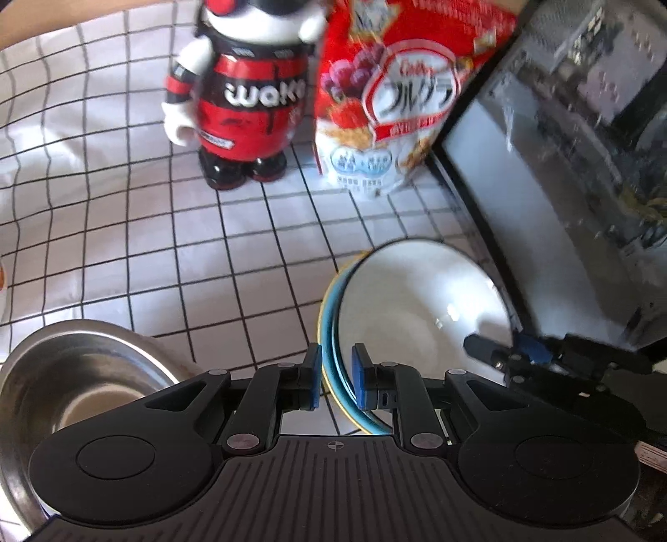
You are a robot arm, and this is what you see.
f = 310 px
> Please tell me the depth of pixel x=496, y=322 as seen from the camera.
About 201 mm.
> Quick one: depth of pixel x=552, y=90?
About 249 mm.
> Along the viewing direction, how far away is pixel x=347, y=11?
About 148 mm.
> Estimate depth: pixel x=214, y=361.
About 229 mm.
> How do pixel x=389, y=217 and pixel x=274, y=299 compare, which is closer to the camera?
Pixel x=274, y=299.
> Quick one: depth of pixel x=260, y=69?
About 179 mm.
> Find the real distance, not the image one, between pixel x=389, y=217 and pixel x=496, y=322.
About 185 mm.
